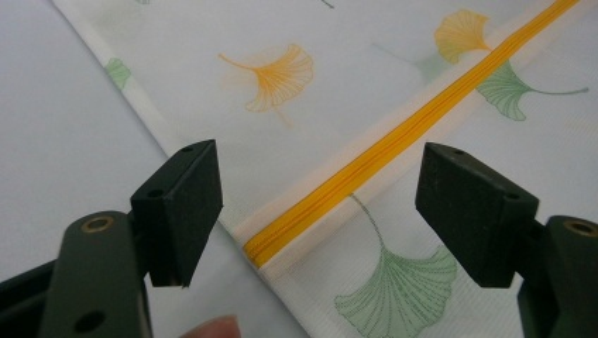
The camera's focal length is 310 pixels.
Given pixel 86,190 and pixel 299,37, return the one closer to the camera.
Pixel 86,190

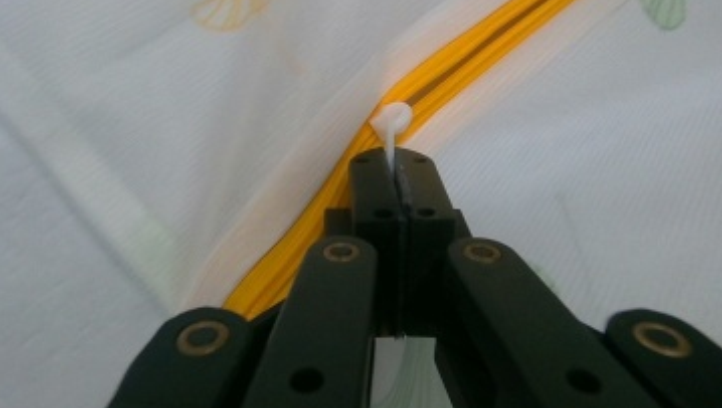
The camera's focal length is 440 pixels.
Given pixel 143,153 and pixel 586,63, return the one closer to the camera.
Pixel 143,153

